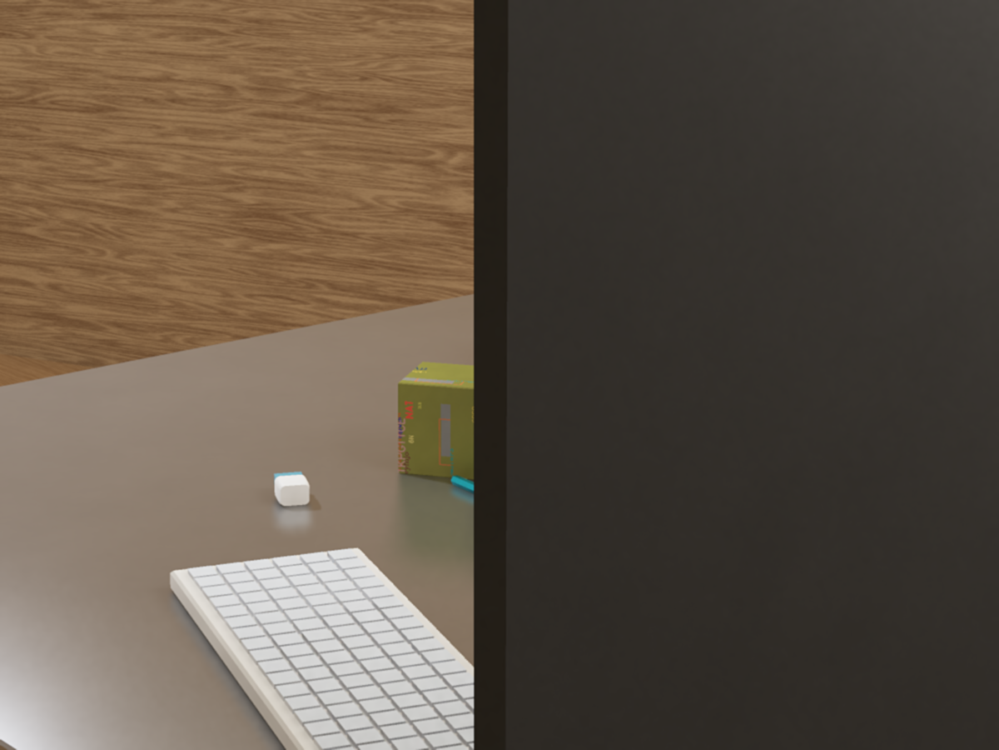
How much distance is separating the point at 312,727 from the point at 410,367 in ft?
2.67

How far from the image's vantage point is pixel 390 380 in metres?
2.07

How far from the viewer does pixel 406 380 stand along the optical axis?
1.81 m

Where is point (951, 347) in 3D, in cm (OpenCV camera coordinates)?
(20.8, -1.3, 110.9)

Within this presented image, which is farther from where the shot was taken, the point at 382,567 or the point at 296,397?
the point at 296,397

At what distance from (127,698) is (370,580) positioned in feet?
0.67

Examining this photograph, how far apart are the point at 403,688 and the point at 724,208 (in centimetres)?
48.1

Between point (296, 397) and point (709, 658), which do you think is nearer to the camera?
point (709, 658)

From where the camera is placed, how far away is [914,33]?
3.433 feet

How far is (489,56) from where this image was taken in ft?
2.97

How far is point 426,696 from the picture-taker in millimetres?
1366

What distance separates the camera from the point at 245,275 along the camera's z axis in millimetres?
4916

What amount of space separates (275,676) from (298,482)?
0.36m

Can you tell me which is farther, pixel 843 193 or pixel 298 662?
pixel 298 662

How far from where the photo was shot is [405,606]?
1503mm

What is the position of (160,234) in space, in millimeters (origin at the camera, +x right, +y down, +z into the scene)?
(-704, -291, 4987)

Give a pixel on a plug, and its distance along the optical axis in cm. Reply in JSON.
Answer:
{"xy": [291, 488], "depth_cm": 173.9}

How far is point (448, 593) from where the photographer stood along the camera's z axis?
5.158 ft
